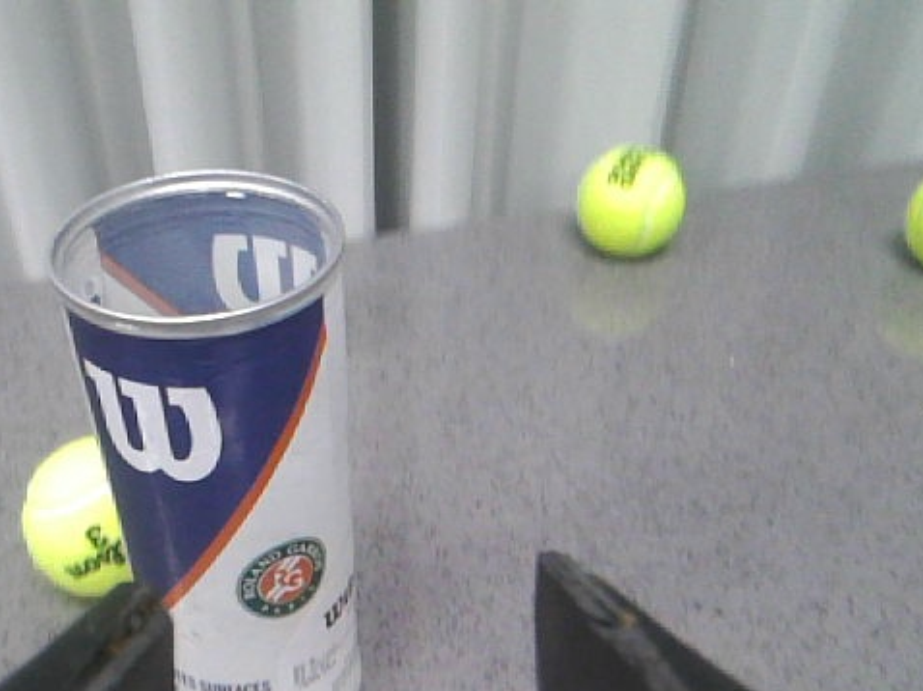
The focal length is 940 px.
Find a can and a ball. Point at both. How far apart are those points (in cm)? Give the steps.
Can: pixel (199, 280), depth ≈ 27.5 cm
Ball: pixel (632, 193), depth ≈ 58.9 cm
Difference in the image plane ≈ 24.0 cm
Depth difference = 58.9 - 27.5 = 31.4 cm
Total distance = sqrt(difference in the image plane^2 + depth difference^2) = sqrt(24.0^2 + 31.4^2) = 39.5 cm
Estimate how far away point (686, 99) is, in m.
0.680
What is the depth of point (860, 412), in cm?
50.0
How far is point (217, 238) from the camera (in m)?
0.270
